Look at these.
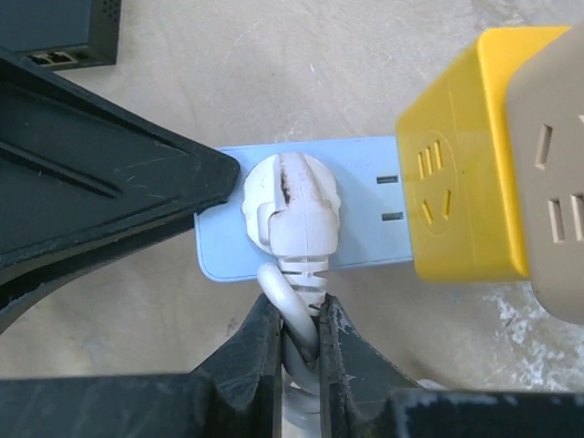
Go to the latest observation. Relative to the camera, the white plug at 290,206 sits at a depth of 136 mm.
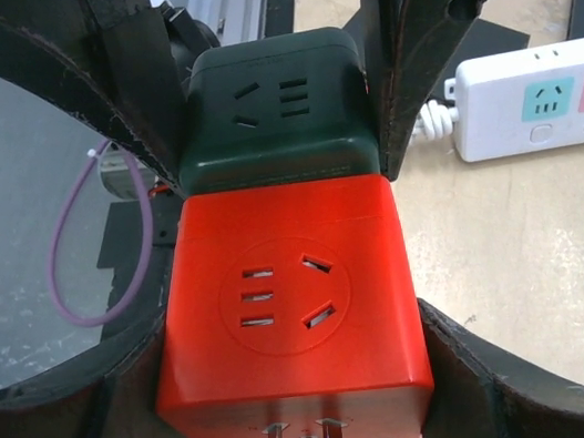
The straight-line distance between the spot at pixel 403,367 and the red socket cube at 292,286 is 31 mm.
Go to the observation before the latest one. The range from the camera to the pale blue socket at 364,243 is 158 mm.
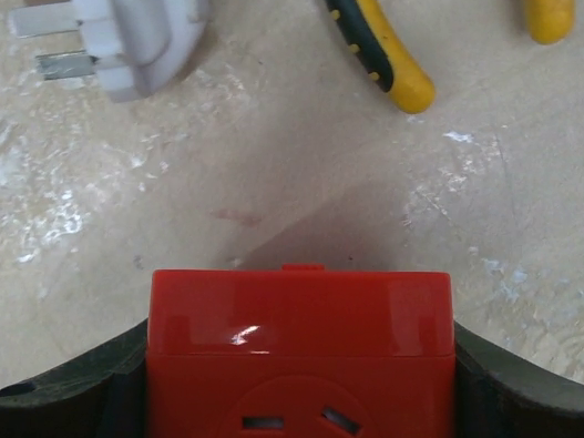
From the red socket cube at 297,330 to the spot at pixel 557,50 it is 113 mm.
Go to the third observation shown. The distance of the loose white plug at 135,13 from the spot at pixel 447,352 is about 98 mm.
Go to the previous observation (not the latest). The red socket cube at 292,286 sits 114 mm from the camera.
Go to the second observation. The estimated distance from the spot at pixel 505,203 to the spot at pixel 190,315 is 328 mm.
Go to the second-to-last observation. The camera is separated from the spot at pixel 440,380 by 105 mm.
